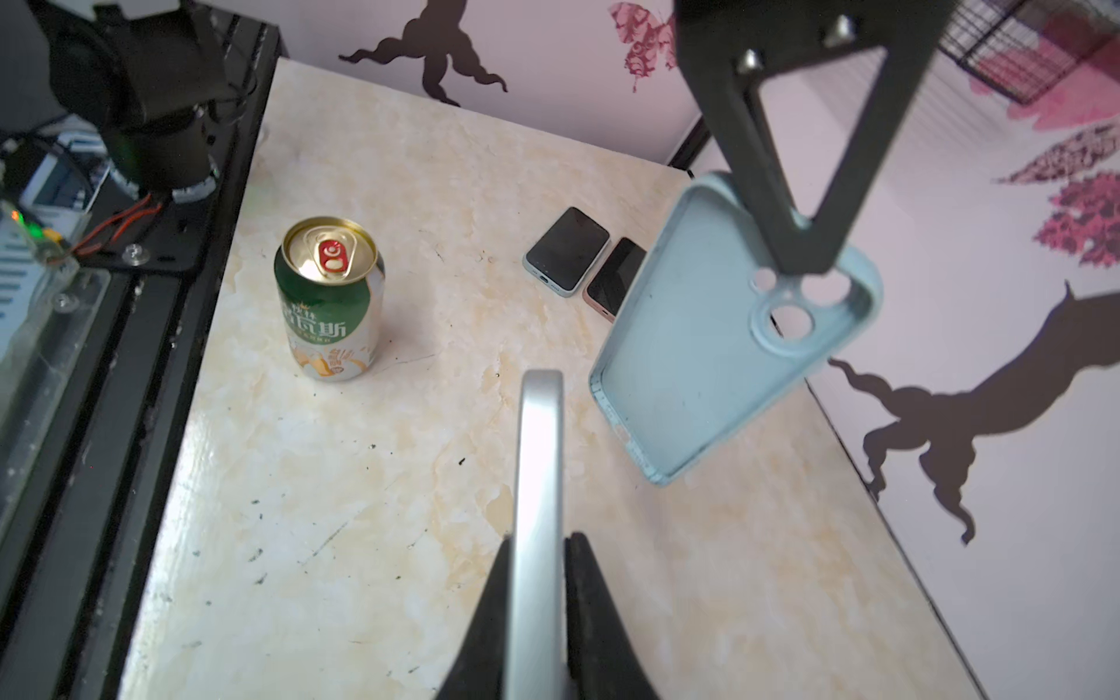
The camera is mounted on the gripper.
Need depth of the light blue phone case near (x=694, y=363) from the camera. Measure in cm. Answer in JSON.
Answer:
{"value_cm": 18.4}
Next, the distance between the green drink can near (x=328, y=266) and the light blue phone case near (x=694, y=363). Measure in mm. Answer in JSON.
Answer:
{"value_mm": 221}
